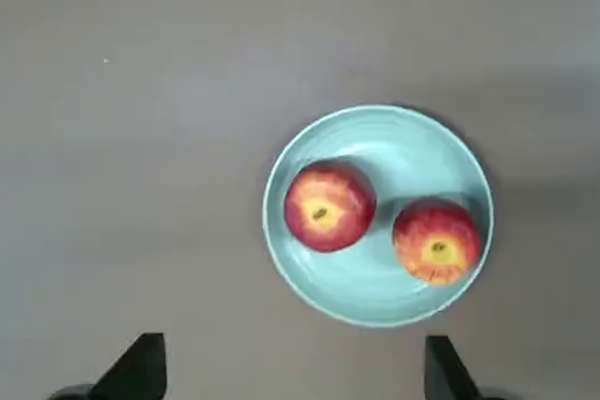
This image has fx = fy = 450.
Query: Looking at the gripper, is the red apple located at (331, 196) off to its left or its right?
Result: Right.
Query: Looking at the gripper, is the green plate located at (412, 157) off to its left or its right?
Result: Right.
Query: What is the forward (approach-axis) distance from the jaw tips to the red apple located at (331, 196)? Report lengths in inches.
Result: About 7.6 in.
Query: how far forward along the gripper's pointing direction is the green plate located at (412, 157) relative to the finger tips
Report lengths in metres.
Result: 0.241 m ahead.
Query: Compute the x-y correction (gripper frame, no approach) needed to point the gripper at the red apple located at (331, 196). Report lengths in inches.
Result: Aligning the claw with the red apple located at (331, 196) in the tool frame takes 0.5 in to the right and 1.1 in up.
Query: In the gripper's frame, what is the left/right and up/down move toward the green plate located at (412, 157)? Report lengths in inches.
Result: Shift 3.3 in to the right and 2.2 in up.
